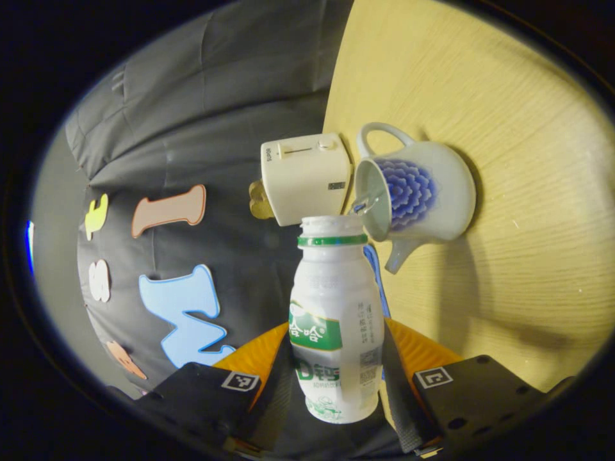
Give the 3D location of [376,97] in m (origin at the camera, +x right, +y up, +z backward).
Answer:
(0.092, 0.227, -0.233)

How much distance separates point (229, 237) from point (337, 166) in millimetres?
380

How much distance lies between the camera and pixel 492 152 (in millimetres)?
85

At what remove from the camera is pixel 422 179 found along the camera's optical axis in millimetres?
108

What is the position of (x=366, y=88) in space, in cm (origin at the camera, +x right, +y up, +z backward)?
(8.5, 26.6, -25.2)

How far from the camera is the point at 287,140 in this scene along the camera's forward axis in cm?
41.6

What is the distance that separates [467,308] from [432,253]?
7.8 centimetres

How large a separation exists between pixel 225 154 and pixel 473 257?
2.566 ft

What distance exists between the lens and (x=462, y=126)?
10.6 cm

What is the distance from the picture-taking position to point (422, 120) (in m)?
0.154

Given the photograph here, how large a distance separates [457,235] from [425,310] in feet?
0.456

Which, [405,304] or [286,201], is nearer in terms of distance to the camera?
[405,304]

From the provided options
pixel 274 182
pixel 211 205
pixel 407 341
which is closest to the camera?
pixel 407 341

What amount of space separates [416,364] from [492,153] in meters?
0.153

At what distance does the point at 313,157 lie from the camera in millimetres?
389

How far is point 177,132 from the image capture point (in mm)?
660

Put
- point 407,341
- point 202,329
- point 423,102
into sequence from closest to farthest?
1. point 407,341
2. point 423,102
3. point 202,329

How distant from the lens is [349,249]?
0.100m

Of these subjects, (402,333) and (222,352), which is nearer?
(402,333)

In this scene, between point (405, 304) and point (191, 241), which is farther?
point (191, 241)

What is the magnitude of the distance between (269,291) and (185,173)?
1.874 feet

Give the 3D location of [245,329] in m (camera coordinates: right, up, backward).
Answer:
(-0.180, -0.301, -0.487)

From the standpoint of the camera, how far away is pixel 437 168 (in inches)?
4.24
